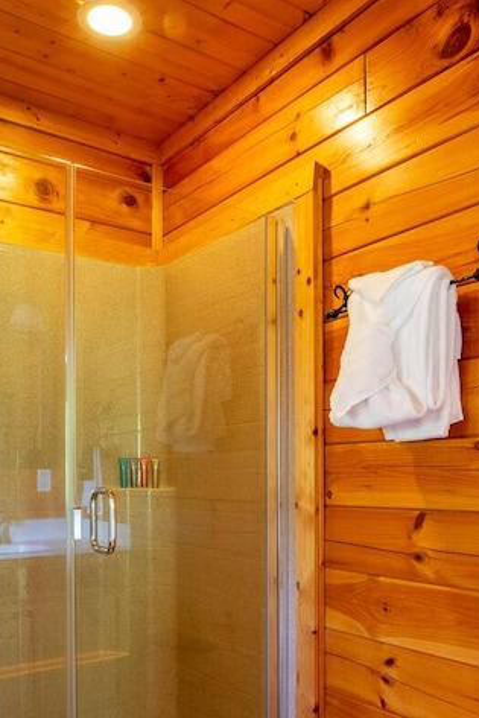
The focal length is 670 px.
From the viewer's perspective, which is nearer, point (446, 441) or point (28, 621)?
point (446, 441)

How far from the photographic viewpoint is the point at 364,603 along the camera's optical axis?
183 centimetres

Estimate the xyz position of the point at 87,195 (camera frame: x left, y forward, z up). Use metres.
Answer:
(0.60, 2.79, 0.62)

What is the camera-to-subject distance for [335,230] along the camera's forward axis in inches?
84.3

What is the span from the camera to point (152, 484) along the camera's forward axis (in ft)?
7.86

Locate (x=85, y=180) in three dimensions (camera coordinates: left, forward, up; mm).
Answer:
(606, 2790, 674)

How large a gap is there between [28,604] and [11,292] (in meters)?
1.04

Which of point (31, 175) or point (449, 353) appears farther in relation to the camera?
point (31, 175)

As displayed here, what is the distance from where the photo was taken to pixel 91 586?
7.33 feet

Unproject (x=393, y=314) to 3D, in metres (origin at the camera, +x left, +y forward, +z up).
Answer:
(-0.38, 1.70, 0.10)

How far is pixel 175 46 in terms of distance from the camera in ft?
8.15

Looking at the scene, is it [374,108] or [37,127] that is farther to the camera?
[37,127]

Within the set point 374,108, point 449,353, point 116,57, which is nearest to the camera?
point 449,353

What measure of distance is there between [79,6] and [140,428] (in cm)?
133

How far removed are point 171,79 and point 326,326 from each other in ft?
3.85

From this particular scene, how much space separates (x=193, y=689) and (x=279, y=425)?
104cm

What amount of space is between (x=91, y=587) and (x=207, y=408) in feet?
2.48

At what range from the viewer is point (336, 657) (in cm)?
190

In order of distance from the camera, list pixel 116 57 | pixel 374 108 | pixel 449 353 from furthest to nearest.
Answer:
pixel 116 57 > pixel 374 108 > pixel 449 353

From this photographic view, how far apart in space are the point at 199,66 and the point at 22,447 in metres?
1.49

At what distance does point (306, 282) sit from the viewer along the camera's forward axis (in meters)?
2.20

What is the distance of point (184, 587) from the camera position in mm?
2401

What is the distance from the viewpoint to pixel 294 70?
7.90 ft
